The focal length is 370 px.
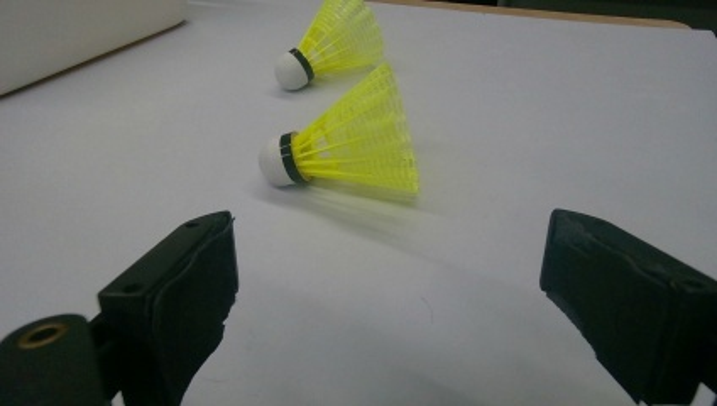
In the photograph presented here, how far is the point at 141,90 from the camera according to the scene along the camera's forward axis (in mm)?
300

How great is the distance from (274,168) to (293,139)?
0.018 m

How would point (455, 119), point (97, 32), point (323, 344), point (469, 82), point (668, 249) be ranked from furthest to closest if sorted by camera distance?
1. point (97, 32)
2. point (469, 82)
3. point (455, 119)
4. point (668, 249)
5. point (323, 344)

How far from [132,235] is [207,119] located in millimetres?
111

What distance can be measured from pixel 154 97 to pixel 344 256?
0.226 metres

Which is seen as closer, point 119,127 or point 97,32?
point 119,127

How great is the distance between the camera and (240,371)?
0.129 meters

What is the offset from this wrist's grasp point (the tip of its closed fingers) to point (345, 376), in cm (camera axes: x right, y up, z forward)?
(-1.3, -5.3, 1.4)

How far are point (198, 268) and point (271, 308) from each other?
0.081m

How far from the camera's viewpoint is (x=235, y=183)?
0.206 m

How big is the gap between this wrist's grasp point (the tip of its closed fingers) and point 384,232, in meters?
0.063

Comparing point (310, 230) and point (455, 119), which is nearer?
point (310, 230)

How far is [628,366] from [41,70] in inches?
16.80

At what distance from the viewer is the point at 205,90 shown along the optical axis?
0.966 feet

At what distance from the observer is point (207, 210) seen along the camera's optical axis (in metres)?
0.190

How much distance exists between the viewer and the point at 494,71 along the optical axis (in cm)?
29.7

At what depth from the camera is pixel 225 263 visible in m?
0.083

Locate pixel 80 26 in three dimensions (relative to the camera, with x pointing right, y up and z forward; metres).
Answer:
(-0.246, 0.157, 0.324)

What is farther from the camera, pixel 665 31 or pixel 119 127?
pixel 665 31

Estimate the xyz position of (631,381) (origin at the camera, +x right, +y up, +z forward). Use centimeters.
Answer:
(5.3, -3.4, 7.0)

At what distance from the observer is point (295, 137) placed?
183mm

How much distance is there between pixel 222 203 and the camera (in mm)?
195

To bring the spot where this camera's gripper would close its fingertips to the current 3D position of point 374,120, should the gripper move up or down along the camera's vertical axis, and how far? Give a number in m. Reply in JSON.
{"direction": "up", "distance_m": 0.044}

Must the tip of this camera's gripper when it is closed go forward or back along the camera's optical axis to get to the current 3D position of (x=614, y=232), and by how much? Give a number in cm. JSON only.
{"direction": "back", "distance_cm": 3.3}

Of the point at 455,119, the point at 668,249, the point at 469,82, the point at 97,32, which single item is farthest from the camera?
the point at 97,32

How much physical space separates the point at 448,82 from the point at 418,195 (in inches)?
5.32

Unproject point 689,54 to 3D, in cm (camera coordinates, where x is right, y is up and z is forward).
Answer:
(27.3, 12.2, 30.1)
